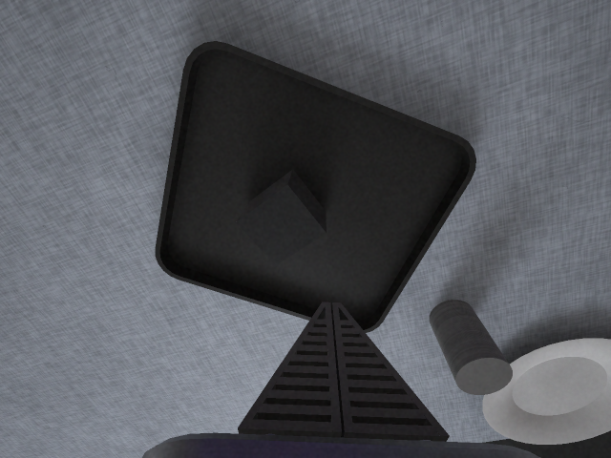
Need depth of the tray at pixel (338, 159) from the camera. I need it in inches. about 9.1in
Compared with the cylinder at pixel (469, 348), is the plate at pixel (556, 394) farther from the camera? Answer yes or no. yes
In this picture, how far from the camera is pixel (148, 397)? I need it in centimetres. about 37.1cm
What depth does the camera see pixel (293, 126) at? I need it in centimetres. about 22.4cm
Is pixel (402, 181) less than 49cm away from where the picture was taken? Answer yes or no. yes
